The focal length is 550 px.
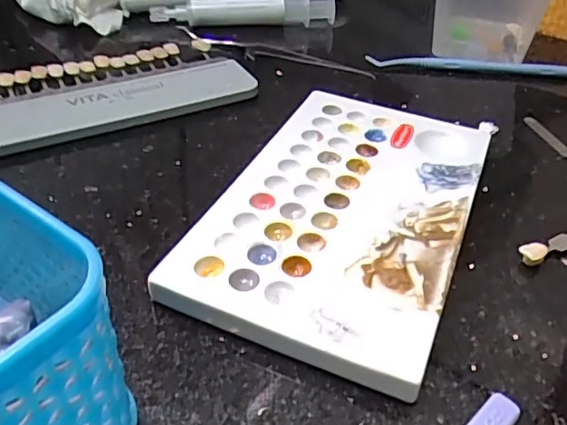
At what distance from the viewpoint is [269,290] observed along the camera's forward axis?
18.6cm

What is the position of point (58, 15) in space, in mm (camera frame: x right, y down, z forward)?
(-151, -132, 375)

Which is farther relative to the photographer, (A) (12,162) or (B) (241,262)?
(A) (12,162)

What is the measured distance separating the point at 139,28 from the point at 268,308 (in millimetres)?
286

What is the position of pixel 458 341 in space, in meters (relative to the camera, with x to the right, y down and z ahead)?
(0.059, 0.043, 0.185)

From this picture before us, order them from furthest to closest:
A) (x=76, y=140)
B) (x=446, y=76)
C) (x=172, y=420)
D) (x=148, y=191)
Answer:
1. (x=446, y=76)
2. (x=76, y=140)
3. (x=148, y=191)
4. (x=172, y=420)

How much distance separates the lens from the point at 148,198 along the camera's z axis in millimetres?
238

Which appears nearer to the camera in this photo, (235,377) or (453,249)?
(235,377)

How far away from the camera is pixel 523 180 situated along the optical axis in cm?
25.9

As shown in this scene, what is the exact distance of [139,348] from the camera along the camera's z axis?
0.179m

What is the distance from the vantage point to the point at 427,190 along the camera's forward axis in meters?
0.230

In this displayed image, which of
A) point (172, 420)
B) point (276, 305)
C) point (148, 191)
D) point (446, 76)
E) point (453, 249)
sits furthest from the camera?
point (446, 76)

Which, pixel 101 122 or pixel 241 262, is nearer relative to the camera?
pixel 241 262

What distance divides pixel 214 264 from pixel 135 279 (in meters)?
0.030

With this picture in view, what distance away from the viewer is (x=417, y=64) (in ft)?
1.124

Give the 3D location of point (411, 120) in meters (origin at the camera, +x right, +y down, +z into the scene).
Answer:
(0.064, -0.045, 0.272)

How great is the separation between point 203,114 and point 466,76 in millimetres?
168

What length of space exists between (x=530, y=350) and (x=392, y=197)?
7.7cm

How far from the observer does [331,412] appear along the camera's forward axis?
6.42 inches

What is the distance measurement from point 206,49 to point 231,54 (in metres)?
0.018

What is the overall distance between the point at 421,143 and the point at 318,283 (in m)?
0.107

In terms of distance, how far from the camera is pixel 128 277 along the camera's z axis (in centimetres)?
20.2

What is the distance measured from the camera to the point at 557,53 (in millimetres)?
398
